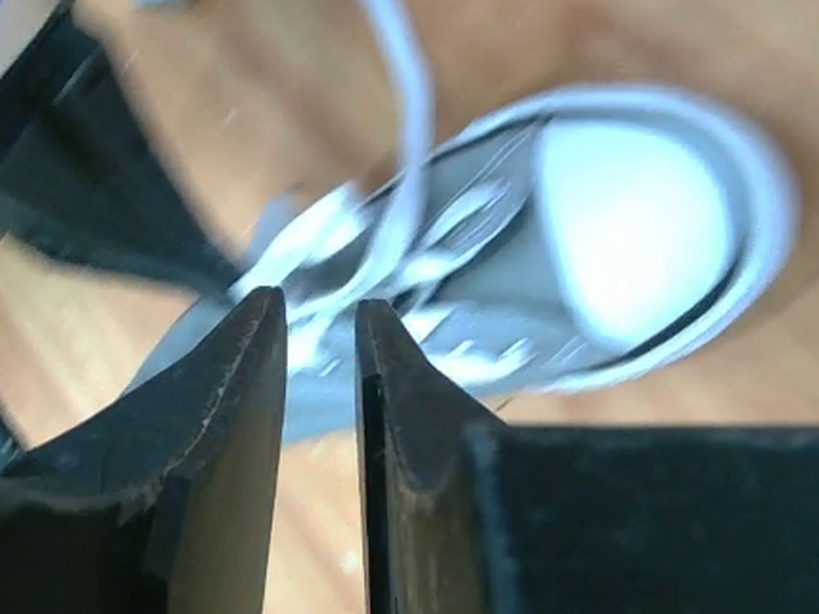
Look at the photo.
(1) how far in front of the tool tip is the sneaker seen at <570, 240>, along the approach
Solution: Close to 6.1cm.
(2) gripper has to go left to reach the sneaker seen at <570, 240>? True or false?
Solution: false
